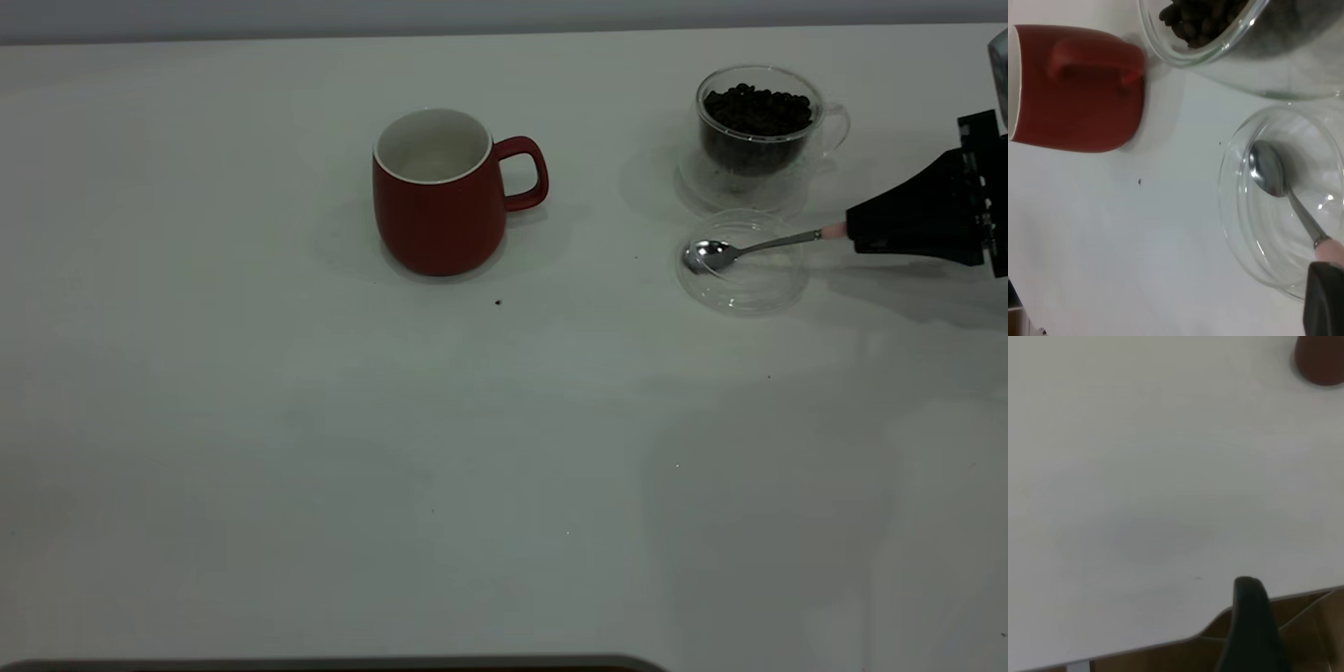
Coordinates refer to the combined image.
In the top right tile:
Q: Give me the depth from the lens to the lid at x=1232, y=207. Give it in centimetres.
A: The lid at x=1232, y=207 sits about 23.8 centimetres away.
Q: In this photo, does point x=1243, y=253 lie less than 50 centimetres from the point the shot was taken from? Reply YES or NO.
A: YES.
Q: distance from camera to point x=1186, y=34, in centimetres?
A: Its depth is about 14.6 centimetres.
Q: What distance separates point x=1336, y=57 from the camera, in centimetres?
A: Looks like 17.6 centimetres.
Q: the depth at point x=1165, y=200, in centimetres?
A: 30.1 centimetres or so.
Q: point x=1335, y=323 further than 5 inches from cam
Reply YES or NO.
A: NO.
